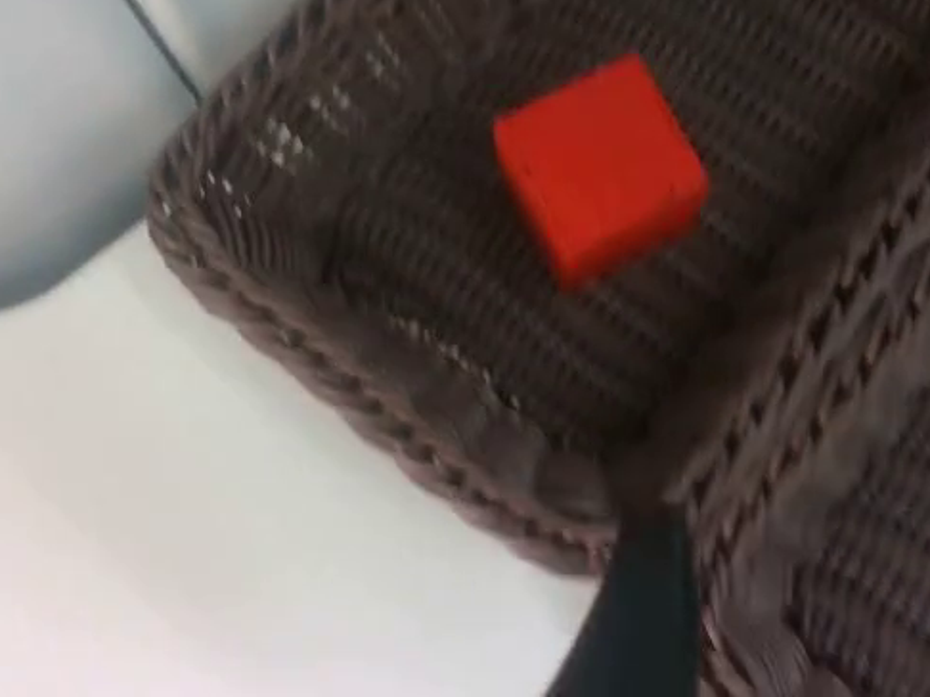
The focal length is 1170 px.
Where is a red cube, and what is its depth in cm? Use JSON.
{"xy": [601, 165], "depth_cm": 35.3}
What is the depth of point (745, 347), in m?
0.36
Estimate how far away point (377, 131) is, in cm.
40.3
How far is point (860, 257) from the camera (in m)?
0.35
